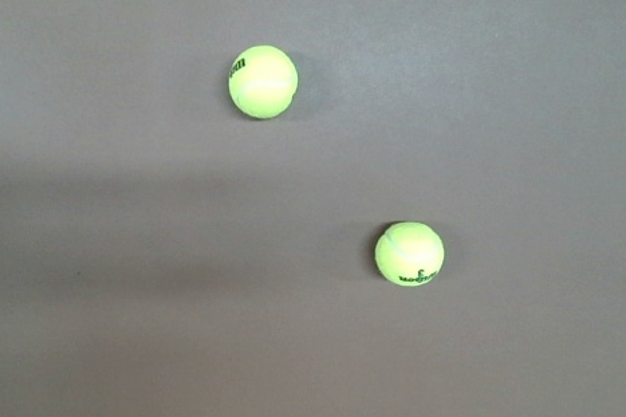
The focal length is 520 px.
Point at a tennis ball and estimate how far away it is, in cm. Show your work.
Pixel: (263, 78)
Edge pixels: (237, 106), (288, 56)
Span in the image = √((288 − 237)² + (106 − 56)²) = 71 px
Real span ≈ 6.7 cm
Depth = focal length × real span / span in the image = 520 × 6.7 / 71 = 49.1 cm
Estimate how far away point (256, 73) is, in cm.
48.1
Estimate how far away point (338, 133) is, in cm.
55.0
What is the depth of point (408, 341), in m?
0.604
